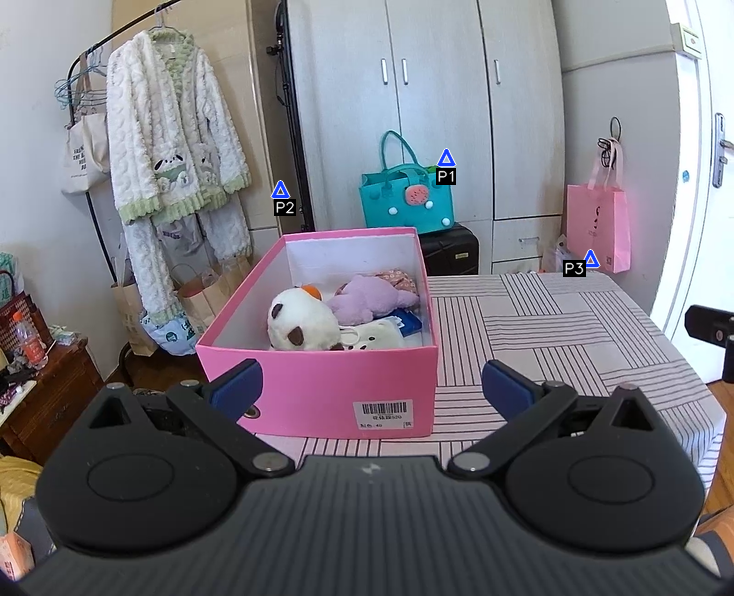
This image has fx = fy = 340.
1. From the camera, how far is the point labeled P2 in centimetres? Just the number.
135.9
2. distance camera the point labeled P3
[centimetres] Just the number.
100.5
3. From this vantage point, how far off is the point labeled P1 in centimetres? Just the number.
117.9
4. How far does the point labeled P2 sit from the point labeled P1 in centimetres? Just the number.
68.1
